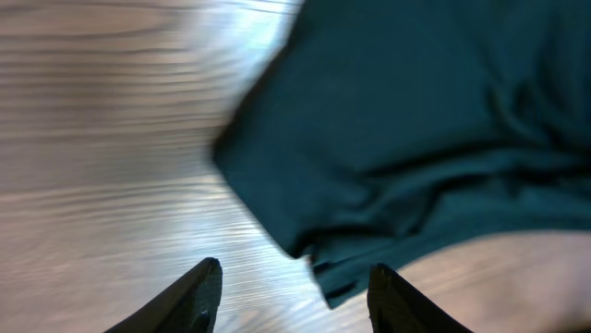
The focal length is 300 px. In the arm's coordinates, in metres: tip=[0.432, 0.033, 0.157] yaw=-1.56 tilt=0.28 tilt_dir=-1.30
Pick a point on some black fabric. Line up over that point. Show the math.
Black fabric: at (403, 147)
Spot straight below the gripper: (241, 134)
Error right in the picture ≈ 0.150 m
Error up in the picture ≈ -0.021 m
Picture right, in the arm's axes = (cos(yaw), sin(yaw)) = (cos(-1.56), sin(-1.56)) = (0.011, -1.000)
Picture up, in the arm's axes = (-sin(yaw), cos(yaw)) = (1.000, 0.011)
Move = error right × picture right + error up × picture up = 0.150 × (0.011, -1.000) + (-0.021) × (1.000, 0.011) = (-0.019, -0.150) m
Target = tip + move = (0.432, 0.033) + (-0.019, -0.150) = (0.413, -0.117) m
Length of the move = √((-0.019)² + (-0.150)²) = 0.151 m
Already lined up (within 0.02 m)? 0.151 ≥ 0.02, so no
